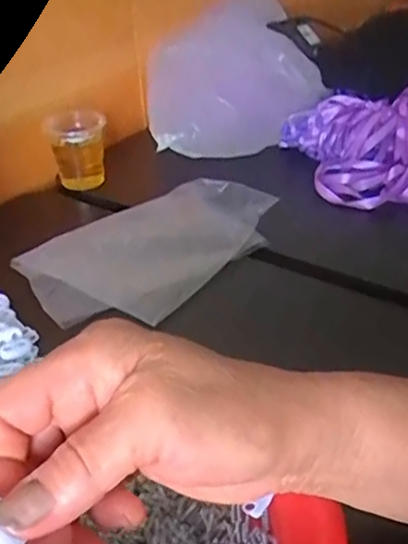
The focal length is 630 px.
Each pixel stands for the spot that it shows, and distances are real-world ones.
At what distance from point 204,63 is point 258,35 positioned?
69 mm

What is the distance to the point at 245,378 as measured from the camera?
9.01 inches

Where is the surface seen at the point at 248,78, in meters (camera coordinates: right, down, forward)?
(0.049, -0.209, 0.689)

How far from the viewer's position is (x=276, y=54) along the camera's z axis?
0.693 meters

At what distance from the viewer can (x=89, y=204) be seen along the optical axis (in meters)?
0.662

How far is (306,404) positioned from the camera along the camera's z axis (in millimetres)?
236

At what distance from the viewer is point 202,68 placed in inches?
28.03

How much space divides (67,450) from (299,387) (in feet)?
0.293

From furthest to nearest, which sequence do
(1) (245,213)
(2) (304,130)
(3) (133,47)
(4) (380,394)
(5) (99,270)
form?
(3) (133,47)
(2) (304,130)
(1) (245,213)
(5) (99,270)
(4) (380,394)

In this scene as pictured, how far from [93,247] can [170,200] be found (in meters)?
0.102

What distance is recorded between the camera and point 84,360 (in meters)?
0.222

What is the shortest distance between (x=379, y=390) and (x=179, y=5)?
0.649 m

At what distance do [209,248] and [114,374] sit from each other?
13.79 inches

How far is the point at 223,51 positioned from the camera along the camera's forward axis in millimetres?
715

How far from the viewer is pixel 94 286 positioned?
500mm

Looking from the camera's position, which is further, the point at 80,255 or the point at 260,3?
the point at 260,3

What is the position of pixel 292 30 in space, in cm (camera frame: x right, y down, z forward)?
(11.1, -30.4, 80.4)

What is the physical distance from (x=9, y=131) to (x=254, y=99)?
0.281 m

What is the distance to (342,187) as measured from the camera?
0.623 m

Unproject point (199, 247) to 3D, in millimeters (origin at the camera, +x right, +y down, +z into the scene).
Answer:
(-4, -22, 563)

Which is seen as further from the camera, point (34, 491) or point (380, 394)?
point (380, 394)

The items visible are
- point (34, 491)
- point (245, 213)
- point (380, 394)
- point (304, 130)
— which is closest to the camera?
point (34, 491)

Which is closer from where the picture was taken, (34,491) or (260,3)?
(34,491)
